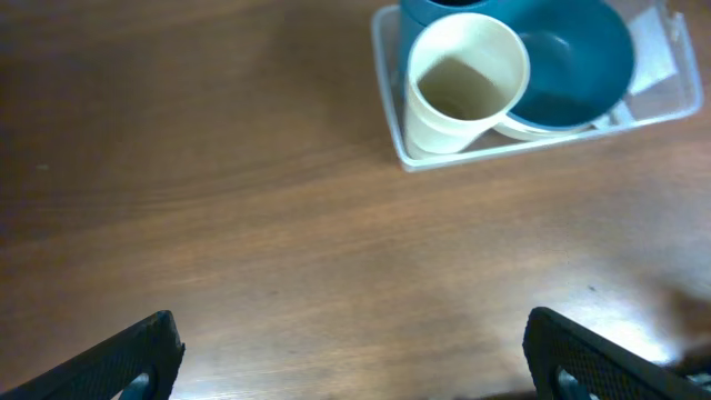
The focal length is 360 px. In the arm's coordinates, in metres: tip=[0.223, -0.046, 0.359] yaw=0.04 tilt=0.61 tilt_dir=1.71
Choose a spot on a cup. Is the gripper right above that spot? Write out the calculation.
Cup: pixel (468, 66)
Where the gripper would land: (374, 271)
Gap right in the picture ~ 0.089 m
Gap up in the picture ~ 0.198 m
Picture right, in the arm's axes = (cos(yaw), sin(yaw)) = (cos(0.04), sin(0.04)) = (0.999, 0.040)
Picture up, in the arm's axes = (-sin(yaw), cos(yaw)) = (-0.040, 0.999)
Move = gap right * picture right + gap up * picture up = 0.089 * (0.999, 0.040) + 0.198 * (-0.040, 0.999) = (0.081, 0.201) m
Target = tip + move = (0.223, -0.046) + (0.081, 0.201) = (0.304, 0.155) m
Length of the move = sqrt(0.081**2 + 0.201**2) = 0.217 m
Lined up (within 0.02 m)? 0.217 >= 0.02, so no
